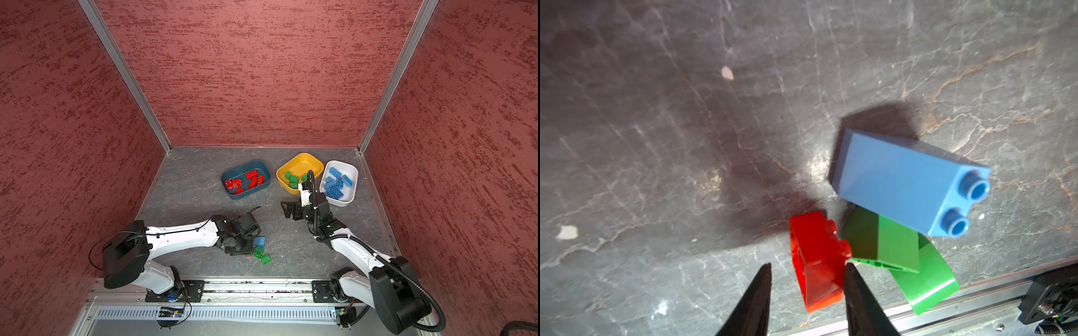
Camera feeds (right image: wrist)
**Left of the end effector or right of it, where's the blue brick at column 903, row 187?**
Right.

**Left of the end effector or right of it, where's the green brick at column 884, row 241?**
Right.

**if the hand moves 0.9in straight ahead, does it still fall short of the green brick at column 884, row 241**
No.

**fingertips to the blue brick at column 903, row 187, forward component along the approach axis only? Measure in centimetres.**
0.9cm.

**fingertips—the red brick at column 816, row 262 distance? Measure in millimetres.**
15mm.

